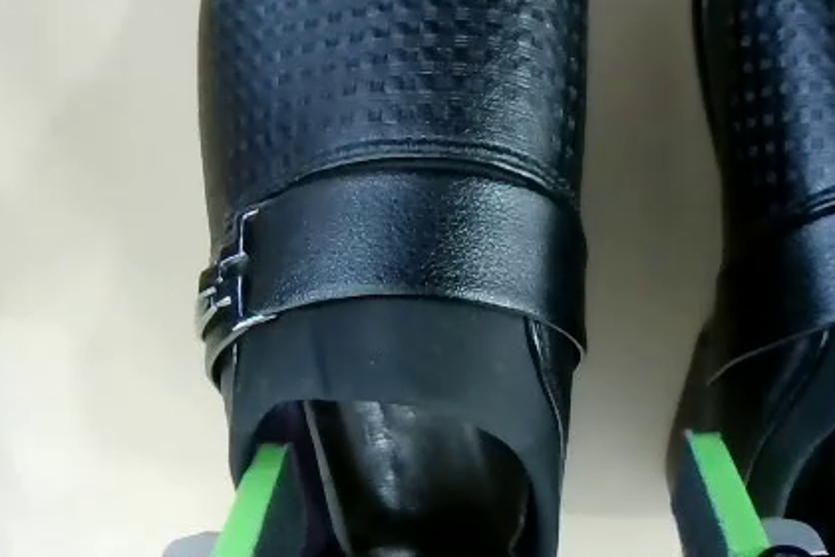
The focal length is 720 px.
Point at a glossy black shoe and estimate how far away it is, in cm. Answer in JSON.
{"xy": [392, 16], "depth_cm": 13.3}
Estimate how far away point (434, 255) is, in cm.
12.3
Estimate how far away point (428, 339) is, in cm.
11.9
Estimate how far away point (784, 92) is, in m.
0.14
